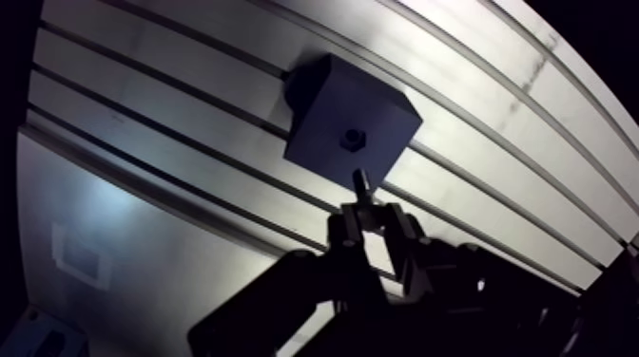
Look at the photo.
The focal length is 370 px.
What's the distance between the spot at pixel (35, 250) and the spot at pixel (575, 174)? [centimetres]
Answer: 71.5 cm
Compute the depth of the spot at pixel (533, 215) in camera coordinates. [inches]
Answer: 14.1 in
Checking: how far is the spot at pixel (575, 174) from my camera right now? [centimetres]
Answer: 32.9 cm
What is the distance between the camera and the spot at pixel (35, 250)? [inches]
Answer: 16.6 in
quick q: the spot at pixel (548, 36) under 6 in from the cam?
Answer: nope
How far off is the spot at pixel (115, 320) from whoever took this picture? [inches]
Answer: 18.9 in
